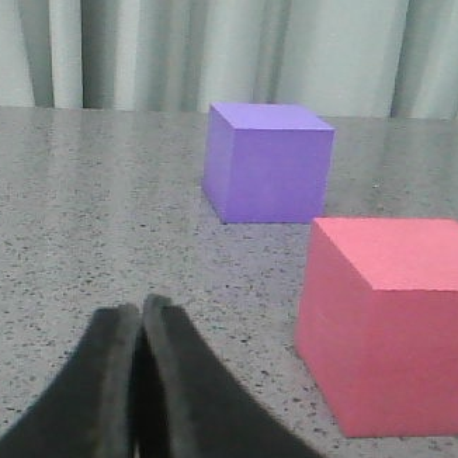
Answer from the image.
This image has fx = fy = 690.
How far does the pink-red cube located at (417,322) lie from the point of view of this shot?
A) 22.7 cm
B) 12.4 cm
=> A
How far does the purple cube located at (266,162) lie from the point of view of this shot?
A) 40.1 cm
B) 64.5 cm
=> A
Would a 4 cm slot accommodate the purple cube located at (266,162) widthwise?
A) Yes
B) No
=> B
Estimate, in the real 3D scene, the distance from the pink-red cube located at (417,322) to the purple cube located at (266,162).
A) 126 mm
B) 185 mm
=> B
